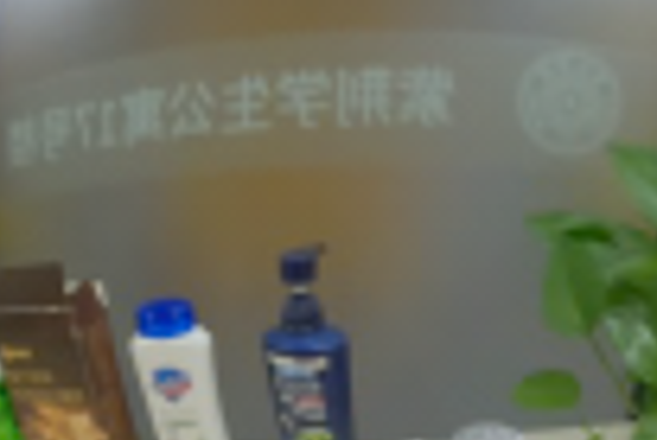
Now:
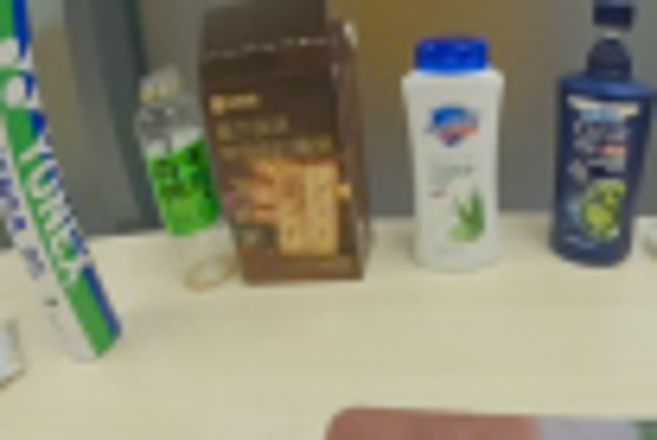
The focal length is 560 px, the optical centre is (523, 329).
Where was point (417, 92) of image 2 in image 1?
[141, 353]
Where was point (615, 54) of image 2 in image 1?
[305, 308]
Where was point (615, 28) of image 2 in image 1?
[302, 283]
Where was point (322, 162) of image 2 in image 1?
[80, 411]
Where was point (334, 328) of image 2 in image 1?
out of view
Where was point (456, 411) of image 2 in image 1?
out of view
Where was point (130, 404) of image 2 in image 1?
out of view
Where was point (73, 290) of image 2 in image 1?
out of view
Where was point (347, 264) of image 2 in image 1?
out of view
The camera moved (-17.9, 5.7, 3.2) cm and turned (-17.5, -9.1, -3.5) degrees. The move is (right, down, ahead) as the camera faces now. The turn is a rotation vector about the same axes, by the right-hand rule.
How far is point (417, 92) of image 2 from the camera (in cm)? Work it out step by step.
Same point in image 1: (141, 353)
Lens distortion: too large to triangulate
Depth by eye ≈ 39.4 cm
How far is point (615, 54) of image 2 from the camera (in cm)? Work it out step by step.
Same point in image 1: (305, 308)
Lens distortion: too large to triangulate
Depth by eye ≈ 40.0 cm
